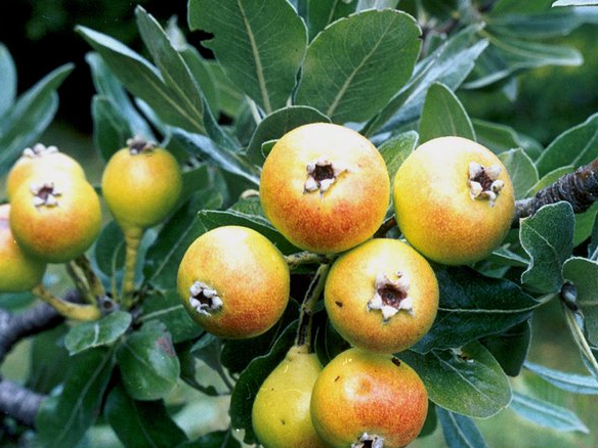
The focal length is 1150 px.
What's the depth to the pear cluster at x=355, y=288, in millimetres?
271 mm
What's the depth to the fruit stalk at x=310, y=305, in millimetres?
304 mm
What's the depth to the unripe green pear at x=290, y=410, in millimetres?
289 mm
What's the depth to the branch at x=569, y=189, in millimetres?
303 mm
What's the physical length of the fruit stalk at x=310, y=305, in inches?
0.9 in
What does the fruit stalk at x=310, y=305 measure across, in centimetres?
0.4 cm
